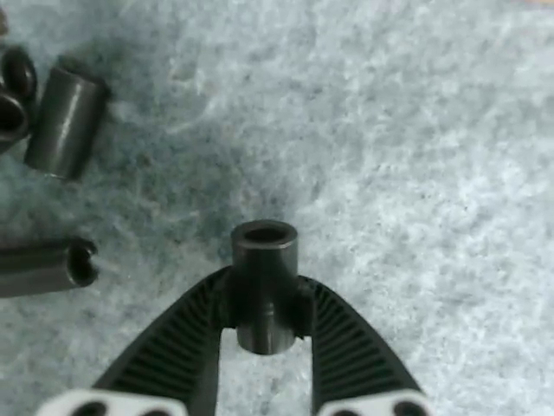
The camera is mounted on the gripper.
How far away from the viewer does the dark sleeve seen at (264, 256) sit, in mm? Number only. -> 105
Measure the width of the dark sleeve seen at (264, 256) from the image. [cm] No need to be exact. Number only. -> 2
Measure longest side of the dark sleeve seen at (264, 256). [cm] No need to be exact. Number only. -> 4
